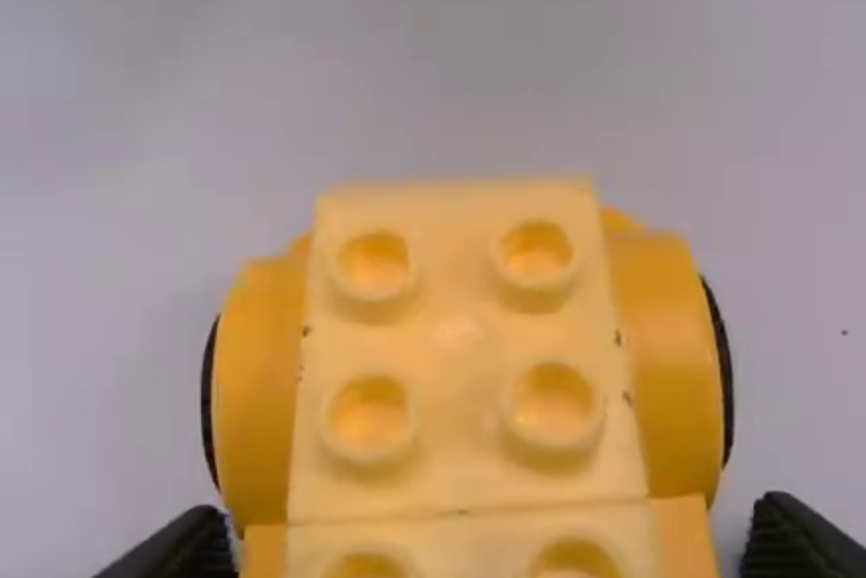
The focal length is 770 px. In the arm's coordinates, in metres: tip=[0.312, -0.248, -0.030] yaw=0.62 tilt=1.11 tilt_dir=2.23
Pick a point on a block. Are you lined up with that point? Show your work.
Block: pixel (466, 375)
Spot straight below the gripper: (490, 543)
Gap right in the image: about 0.001 m
Gap up in the image: about 0.005 m
Image right, in the arm's axes = (cos(yaw), sin(yaw)) = (cos(0.62), sin(0.62)) = (0.814, 0.581)
Image up, in the arm's axes = (-sin(yaw), cos(yaw)) = (-0.581, 0.814)
Move = gap right * image right + gap up * image up = 0.001 * (0.814, 0.581) + 0.005 * (-0.581, 0.814) = (-0.002, 0.005) m
Target = tip + move = (0.312, -0.248) + (-0.002, 0.005) = (0.310, -0.243) m
Distance to move = sqrt((-0.002)^2 + 0.005^2) = 0.005 m
Lined up (within 0.02 m)? 0.005 < 0.02, so yes
